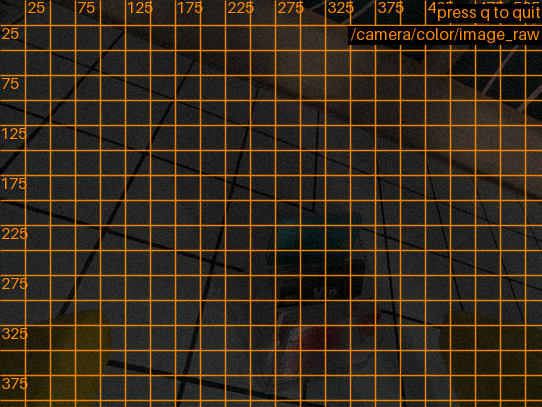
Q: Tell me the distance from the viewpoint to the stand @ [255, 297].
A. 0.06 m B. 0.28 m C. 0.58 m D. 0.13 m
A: B.
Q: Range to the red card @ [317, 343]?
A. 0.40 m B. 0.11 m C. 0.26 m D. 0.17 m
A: C.
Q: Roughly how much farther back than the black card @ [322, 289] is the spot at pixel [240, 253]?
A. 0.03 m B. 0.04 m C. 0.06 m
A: B.
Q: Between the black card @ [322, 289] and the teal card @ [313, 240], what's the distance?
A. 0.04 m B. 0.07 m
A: A.
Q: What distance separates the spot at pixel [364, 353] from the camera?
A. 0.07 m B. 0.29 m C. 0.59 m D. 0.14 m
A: B.
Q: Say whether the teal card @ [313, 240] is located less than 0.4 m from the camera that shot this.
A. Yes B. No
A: A.
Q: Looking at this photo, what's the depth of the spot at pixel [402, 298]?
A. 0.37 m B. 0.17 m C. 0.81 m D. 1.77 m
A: A.
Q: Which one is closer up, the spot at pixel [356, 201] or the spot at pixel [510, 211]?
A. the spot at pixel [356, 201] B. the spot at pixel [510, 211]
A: A.
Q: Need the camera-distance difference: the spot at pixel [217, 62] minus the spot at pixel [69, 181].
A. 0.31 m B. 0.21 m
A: B.
